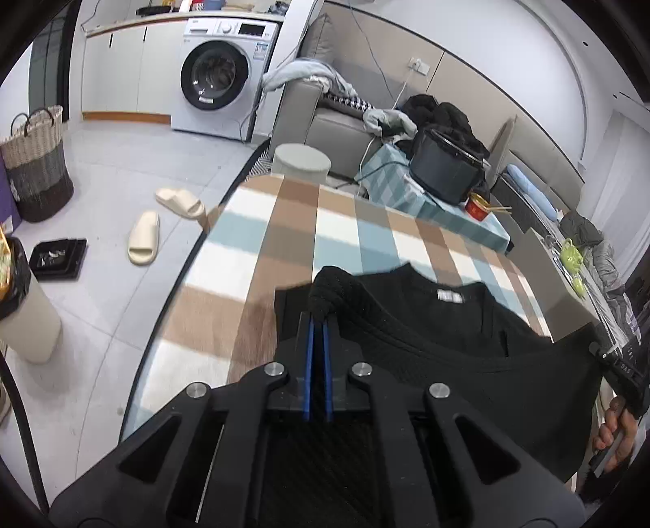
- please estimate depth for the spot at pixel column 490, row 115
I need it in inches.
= 70.1
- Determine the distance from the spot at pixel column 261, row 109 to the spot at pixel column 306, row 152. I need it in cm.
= 54.6
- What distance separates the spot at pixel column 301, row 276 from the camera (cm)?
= 27.7
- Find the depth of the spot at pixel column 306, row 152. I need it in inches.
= 47.4
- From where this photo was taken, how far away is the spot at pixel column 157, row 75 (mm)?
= 1167
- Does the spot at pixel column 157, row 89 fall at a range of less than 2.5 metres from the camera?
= Yep
